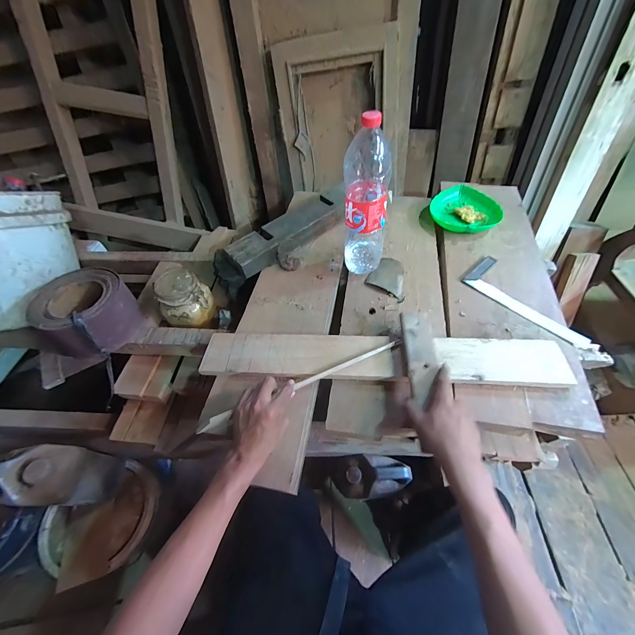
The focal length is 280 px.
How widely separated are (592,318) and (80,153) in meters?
2.216

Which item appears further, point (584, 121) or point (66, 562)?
point (584, 121)

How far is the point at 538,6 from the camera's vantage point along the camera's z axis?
0.753 meters

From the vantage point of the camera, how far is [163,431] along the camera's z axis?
2.095 feet

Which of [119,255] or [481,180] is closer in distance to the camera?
[119,255]

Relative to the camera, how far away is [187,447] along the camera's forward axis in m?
0.634

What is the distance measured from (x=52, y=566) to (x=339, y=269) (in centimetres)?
100.9

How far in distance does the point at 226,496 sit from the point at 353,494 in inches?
20.46

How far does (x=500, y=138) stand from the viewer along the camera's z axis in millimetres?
937

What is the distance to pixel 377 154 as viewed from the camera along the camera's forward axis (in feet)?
1.560

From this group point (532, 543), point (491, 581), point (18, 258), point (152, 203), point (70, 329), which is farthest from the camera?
point (152, 203)

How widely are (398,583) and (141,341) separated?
68.4cm

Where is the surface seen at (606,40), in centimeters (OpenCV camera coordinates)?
(72.6, -69.7, 70.5)

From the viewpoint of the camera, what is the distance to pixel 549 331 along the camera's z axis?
0.555 metres

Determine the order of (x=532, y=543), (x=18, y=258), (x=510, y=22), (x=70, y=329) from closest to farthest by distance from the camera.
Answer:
(x=70, y=329)
(x=18, y=258)
(x=510, y=22)
(x=532, y=543)

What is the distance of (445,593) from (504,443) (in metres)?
0.267

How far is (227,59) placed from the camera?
0.800 metres

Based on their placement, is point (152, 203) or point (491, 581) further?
point (152, 203)

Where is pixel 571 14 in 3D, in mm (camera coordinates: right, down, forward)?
(662, -791, 732)

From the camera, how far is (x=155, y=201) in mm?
1278

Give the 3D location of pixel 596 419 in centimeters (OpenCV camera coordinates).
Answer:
(44.5, 16.2, 44.7)

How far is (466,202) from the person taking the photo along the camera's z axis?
2.659 ft

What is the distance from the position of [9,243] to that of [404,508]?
128.7 cm
